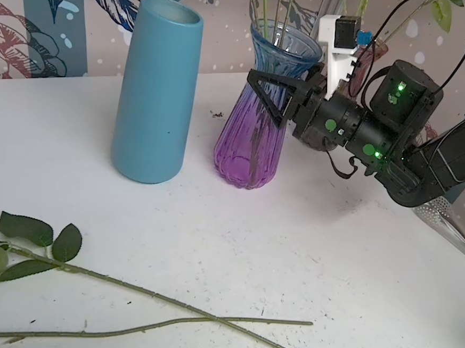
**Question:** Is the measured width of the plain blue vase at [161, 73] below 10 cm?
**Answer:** Yes

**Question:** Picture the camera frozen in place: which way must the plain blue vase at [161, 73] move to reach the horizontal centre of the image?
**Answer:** right

